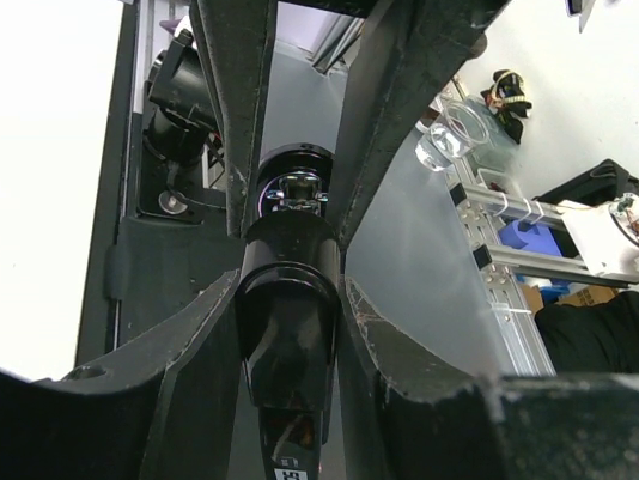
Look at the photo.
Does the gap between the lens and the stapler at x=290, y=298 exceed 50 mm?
Yes
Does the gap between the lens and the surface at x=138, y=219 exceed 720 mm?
No
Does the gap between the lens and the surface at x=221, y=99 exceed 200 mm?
No
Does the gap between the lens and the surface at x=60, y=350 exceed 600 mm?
No
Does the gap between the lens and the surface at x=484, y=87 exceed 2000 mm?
Yes
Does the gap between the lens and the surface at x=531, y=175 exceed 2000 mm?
Yes
